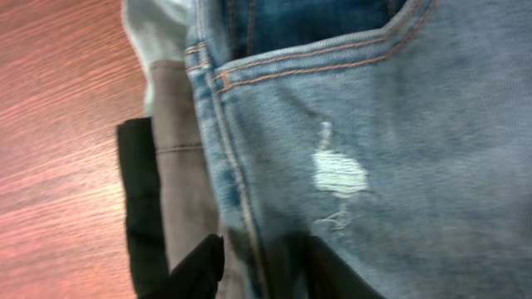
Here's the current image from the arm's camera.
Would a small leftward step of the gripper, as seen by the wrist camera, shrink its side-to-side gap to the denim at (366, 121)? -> No
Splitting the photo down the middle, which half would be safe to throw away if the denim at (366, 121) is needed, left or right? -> Left
